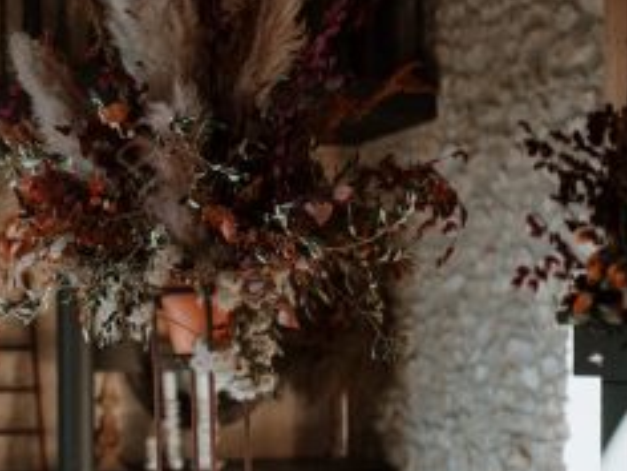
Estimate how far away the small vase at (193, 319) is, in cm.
349.6
